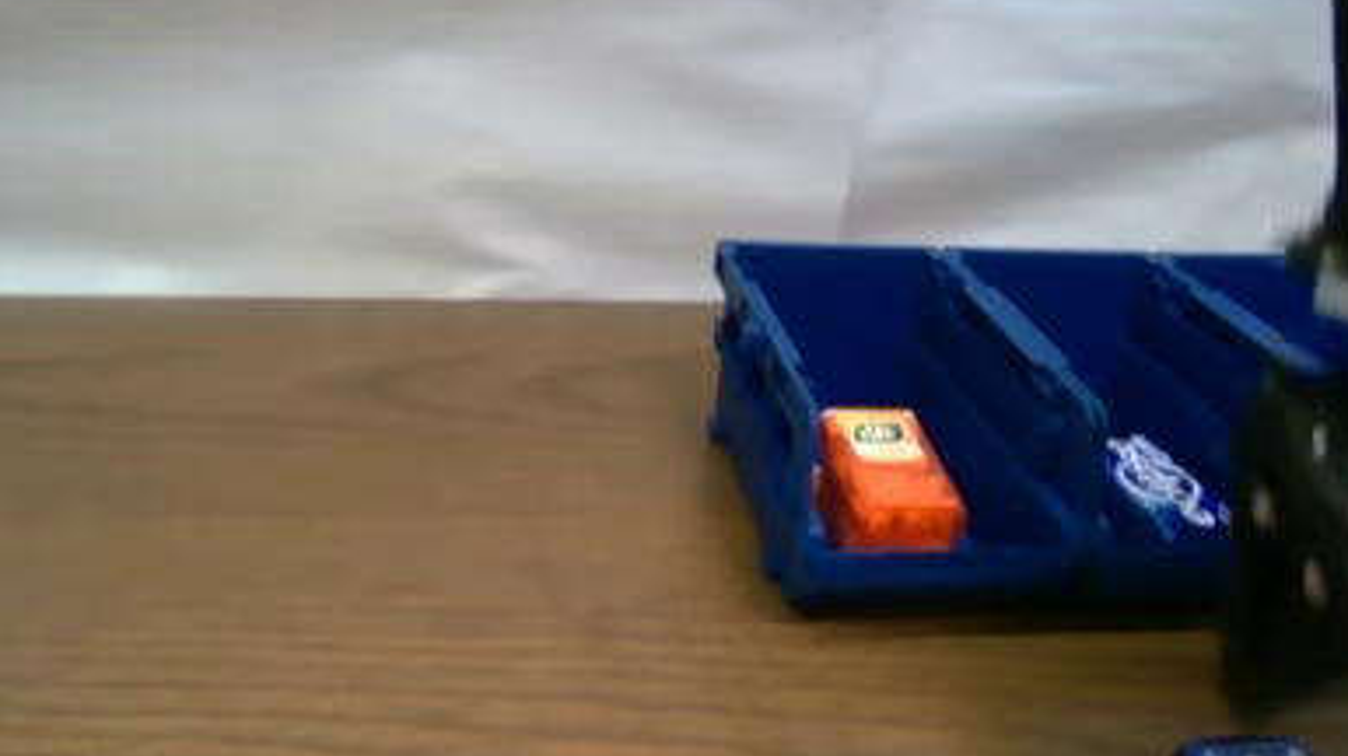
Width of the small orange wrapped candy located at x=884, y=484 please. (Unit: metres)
Around 0.047m across.

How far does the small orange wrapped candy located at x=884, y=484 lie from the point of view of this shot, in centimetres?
The small orange wrapped candy located at x=884, y=484 sits about 39.5cm away.

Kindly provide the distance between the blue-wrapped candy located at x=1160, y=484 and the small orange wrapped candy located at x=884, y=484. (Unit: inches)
Somewhere around 4.9in.

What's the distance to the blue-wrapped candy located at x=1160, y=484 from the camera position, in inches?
Somewhere near 17.2in.

